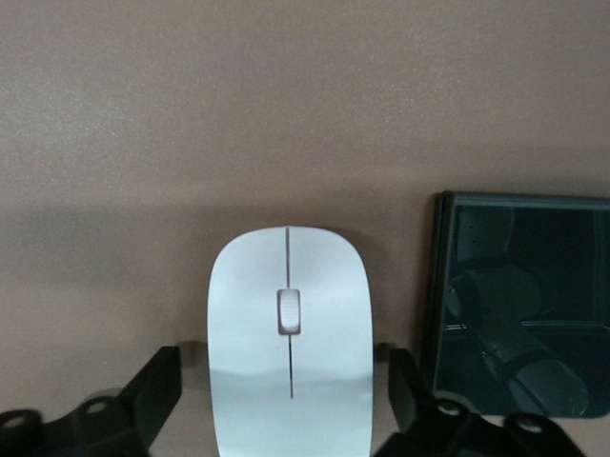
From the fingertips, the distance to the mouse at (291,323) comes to 2.1 in.
